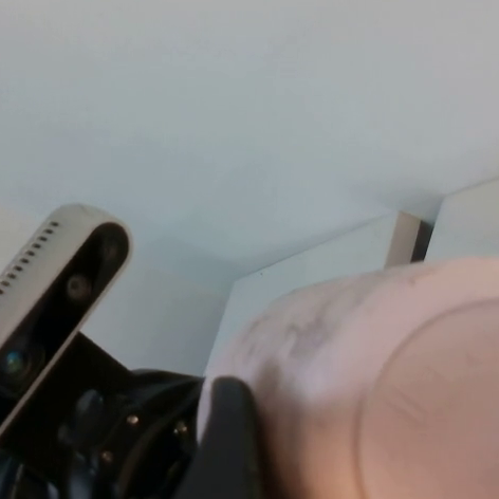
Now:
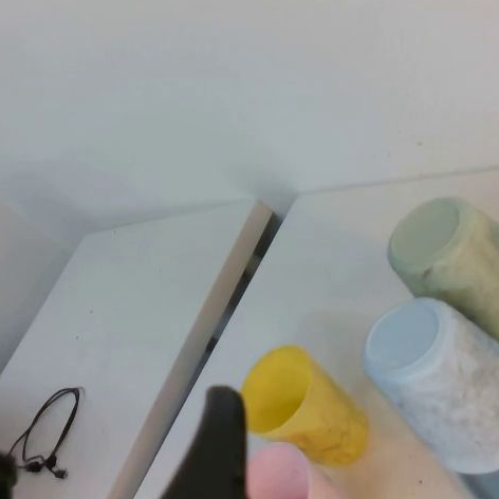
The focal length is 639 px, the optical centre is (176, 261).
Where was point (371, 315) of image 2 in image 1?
out of view
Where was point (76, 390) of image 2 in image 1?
hidden
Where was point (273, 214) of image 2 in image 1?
[421, 221]
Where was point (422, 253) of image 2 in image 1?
out of view
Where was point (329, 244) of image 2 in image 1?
[493, 247]
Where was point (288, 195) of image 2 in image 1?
[434, 200]
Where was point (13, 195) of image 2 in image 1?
[159, 257]
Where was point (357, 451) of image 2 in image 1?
out of view
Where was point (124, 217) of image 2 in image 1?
[267, 257]
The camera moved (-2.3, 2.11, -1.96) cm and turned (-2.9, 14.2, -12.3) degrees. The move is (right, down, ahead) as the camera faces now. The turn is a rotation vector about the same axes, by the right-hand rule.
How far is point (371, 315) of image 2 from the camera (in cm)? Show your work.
In image 1: out of view, so can't triangulate
Estimated depth ≈ 60.4 cm
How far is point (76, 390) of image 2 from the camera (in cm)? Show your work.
In image 1: hidden, so can't triangulate
Estimated depth ≈ 98.7 cm
